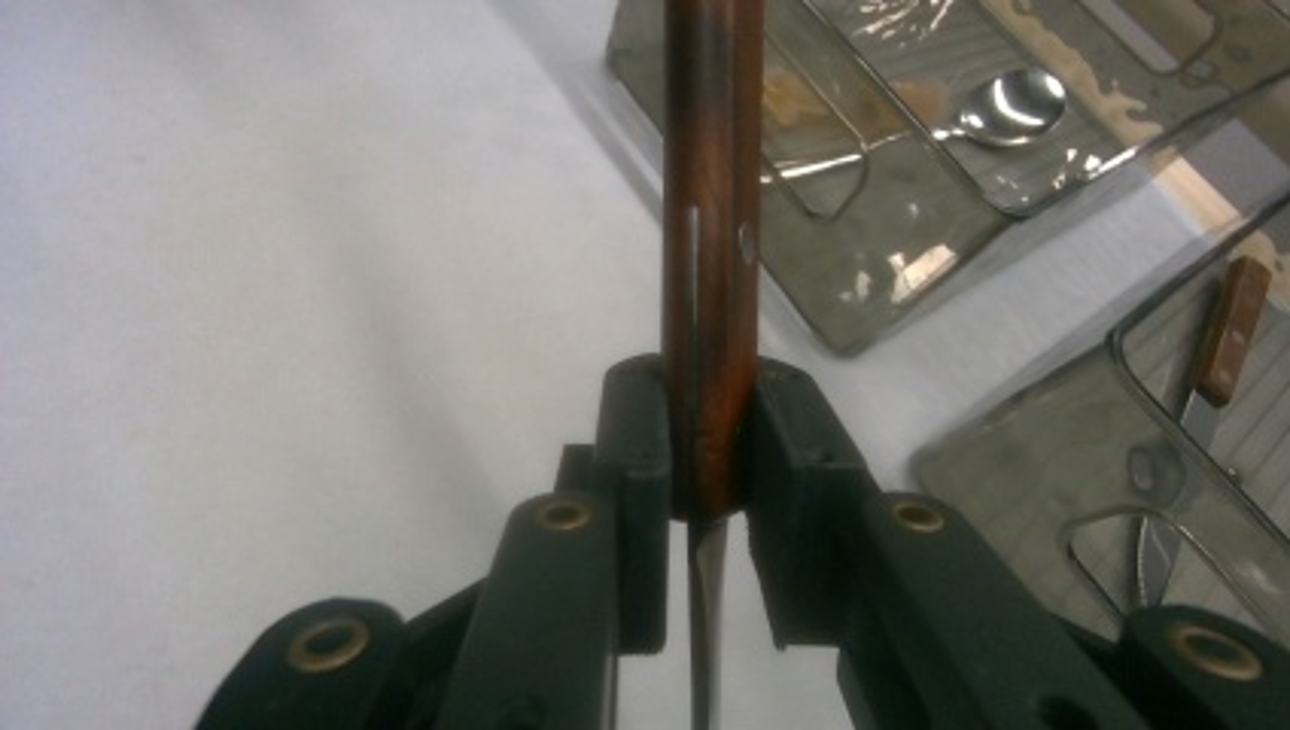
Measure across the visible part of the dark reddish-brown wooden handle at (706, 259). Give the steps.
Physical span: about 1.2 cm
Opposite edges: (665, 259), (756, 260)
Span in the image = sqrt((756 - 665)^2 + (260 - 259)^2) = 91 px
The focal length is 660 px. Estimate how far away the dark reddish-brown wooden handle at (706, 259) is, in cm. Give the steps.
Depth = focal length * physical span / span in the image = 660 * 1.2 / 91 = 8.7 cm
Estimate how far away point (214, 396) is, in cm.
15.7
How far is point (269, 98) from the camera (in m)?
0.201
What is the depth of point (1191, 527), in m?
0.142
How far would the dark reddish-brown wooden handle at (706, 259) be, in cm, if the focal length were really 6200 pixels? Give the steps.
Depth = focal length * physical span / span in the image = 6200 * 1.2 / 91 = 81.8 cm
